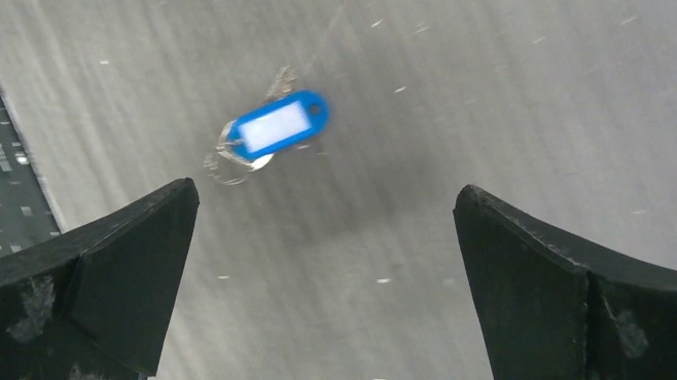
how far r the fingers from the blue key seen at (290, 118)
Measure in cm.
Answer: around 6.7 cm
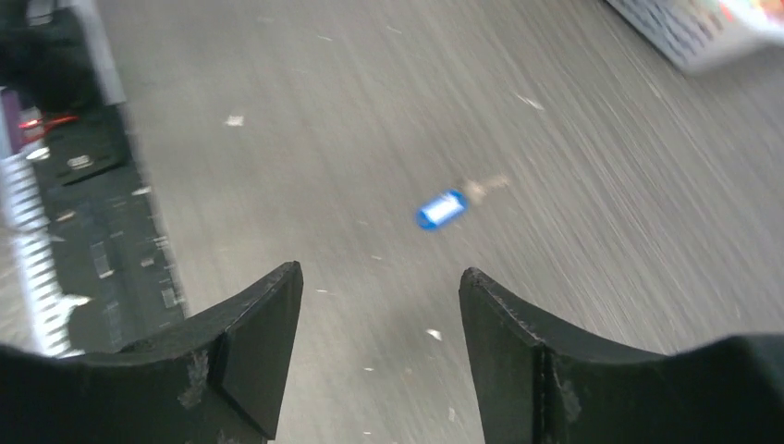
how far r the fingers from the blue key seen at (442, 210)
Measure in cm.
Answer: around 22.1 cm
